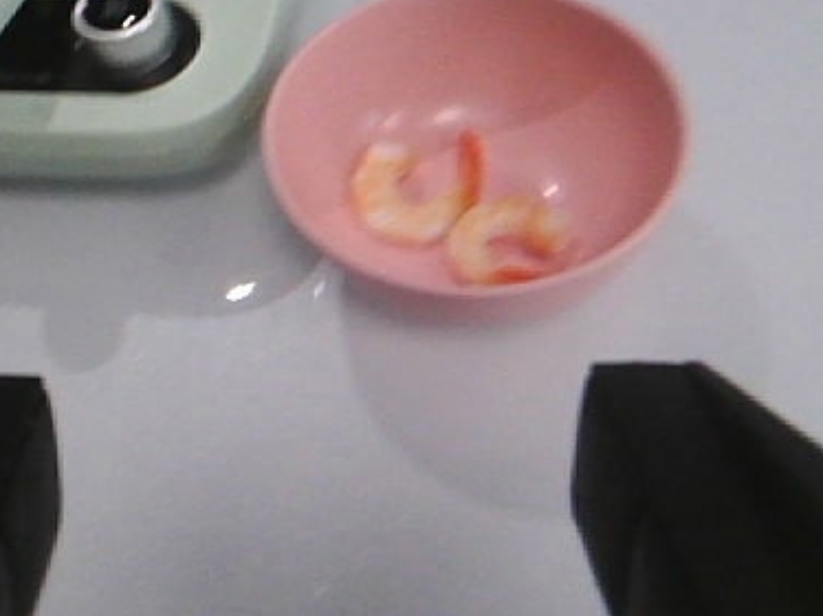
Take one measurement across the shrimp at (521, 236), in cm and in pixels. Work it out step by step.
True size: about 3.8 cm
Edge pixels: (450, 255), (561, 227)
Size in the image = sqrt((561 - 450)^2 + (255 - 227)^2) = 114 px
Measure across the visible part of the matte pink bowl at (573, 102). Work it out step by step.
True size: about 12.9 cm
Edge pixels: (269, 104), (679, 175)
Size in the image = sqrt((679 - 269)^2 + (175 - 104)^2) = 416 px
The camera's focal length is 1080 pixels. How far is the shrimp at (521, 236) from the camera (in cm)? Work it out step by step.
Depth = focal length * true size / size in the image = 1080 * 3.8 / 114 = 36.0 cm
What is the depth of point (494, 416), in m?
0.344
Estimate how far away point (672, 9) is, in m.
0.440
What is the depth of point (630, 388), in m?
0.102
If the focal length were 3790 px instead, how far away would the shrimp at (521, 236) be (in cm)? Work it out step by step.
Depth = focal length * true size / size in the image = 3790 * 3.8 / 114 = 126.3 cm
